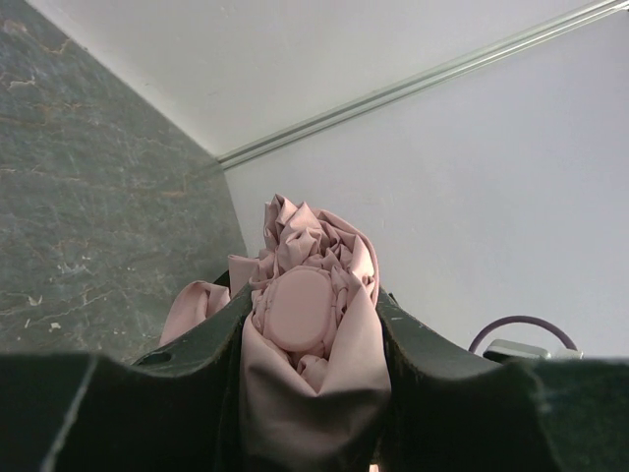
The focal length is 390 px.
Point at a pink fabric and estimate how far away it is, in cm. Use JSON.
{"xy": [315, 385], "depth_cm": 8.7}
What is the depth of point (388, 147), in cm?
84.8
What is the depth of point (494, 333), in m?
0.740
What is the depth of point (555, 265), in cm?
73.9
